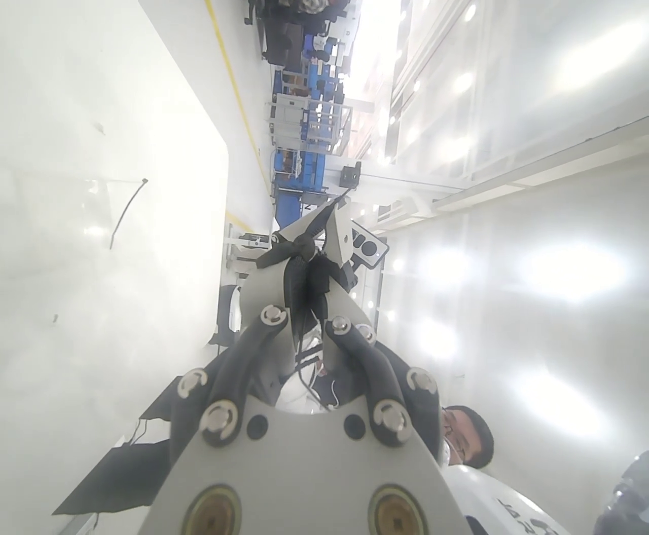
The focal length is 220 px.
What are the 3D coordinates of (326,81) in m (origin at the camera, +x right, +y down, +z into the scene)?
(0.360, -4.520, 5.525)

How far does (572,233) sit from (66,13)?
6.804 m

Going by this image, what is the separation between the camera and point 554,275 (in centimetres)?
465.8

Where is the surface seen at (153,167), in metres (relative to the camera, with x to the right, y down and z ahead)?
(-0.250, -0.155, 0.357)

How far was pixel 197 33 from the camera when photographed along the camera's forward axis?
5.574 feet

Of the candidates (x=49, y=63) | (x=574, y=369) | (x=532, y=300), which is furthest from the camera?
(x=532, y=300)

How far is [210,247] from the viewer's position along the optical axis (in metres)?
0.624

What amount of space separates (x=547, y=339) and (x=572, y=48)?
5.822 m

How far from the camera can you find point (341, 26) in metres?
3.445

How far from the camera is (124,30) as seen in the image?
0.911ft

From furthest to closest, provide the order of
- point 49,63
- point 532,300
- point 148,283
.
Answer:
point 532,300 → point 148,283 → point 49,63

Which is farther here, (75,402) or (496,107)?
(496,107)

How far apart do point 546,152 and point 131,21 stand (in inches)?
289.26

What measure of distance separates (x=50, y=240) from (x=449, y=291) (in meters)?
8.490

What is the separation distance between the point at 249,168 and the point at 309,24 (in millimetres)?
2104

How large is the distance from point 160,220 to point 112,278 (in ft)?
0.440

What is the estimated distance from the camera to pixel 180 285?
1.554ft

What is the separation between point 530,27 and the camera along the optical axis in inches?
204.24

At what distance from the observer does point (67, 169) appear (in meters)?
0.223

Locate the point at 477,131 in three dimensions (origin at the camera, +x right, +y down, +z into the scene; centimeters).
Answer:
(472.5, -383.6, 643.7)

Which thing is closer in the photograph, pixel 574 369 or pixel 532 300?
pixel 574 369

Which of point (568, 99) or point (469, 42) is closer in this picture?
point (568, 99)

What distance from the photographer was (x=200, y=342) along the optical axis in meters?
0.611
